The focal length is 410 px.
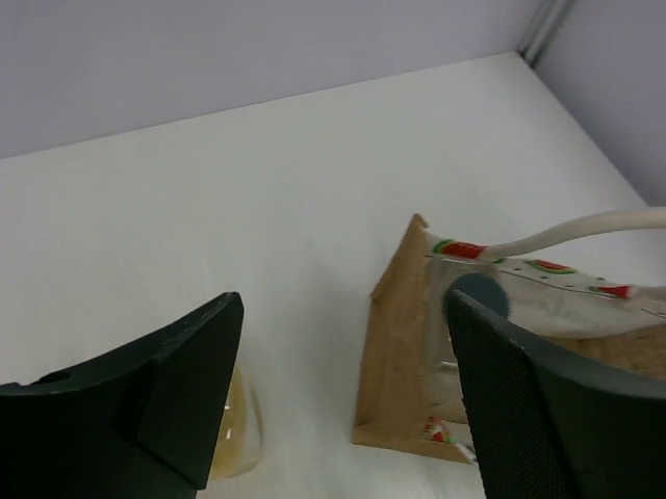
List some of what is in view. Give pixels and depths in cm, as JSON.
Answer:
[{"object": "amber bottle", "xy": [237, 437], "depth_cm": 23.0}]

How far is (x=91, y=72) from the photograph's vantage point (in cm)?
40.6

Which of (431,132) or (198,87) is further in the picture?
(431,132)

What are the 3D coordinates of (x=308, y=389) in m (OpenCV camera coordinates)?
(-0.027, 0.125, 0.365)

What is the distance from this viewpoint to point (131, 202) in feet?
1.448

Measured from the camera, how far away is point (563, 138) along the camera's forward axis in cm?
54.3

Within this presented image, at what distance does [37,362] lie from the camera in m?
0.356

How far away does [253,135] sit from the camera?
0.498 metres

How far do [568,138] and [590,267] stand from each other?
19.6 cm

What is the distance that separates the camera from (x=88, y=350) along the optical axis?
0.365 m

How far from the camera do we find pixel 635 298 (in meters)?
0.270

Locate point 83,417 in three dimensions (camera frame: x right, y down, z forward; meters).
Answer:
(-0.039, 0.026, 0.062)

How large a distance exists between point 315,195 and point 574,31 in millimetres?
433

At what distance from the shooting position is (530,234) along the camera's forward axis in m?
0.465

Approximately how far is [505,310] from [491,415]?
132 millimetres

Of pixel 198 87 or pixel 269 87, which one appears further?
pixel 269 87

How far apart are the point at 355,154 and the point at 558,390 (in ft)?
1.477

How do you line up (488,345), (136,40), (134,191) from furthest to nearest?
(134,191), (136,40), (488,345)
